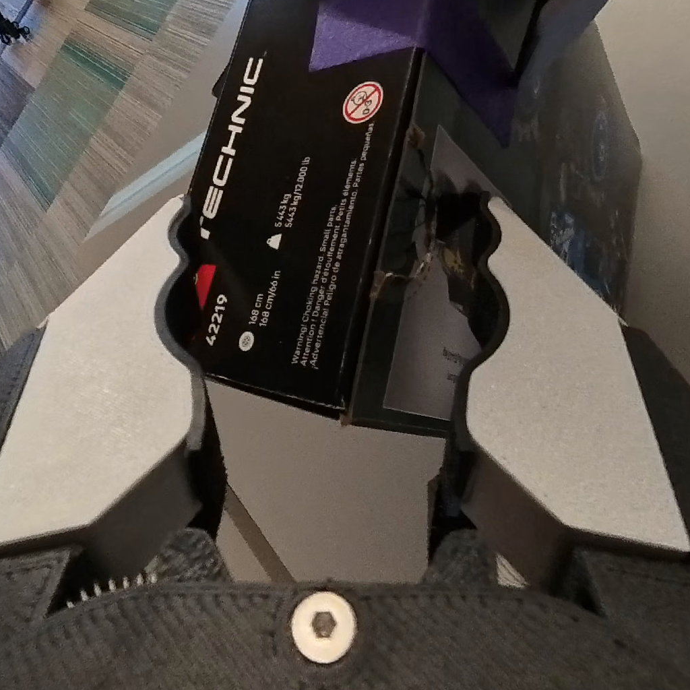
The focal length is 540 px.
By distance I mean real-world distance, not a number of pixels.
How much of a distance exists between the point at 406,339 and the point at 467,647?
7.7 centimetres

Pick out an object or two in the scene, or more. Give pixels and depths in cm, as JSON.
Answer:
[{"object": "black toy box", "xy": [296, 197], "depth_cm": 12.6}]

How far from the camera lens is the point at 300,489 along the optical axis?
1.420ft

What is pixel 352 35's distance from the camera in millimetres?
125

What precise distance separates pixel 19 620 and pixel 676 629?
0.065 m

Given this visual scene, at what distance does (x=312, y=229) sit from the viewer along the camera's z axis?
0.122 meters

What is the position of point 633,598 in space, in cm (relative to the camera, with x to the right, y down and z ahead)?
(2.9, 2.4, 6.2)

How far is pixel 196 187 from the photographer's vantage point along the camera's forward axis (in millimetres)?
146

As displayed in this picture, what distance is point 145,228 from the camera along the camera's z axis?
4.51 inches

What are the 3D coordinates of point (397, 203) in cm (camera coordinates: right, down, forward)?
(1.2, -3.3, 11.6)

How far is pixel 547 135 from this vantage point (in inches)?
7.29

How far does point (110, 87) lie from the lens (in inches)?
90.94

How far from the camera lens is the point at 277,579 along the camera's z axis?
0.448 metres
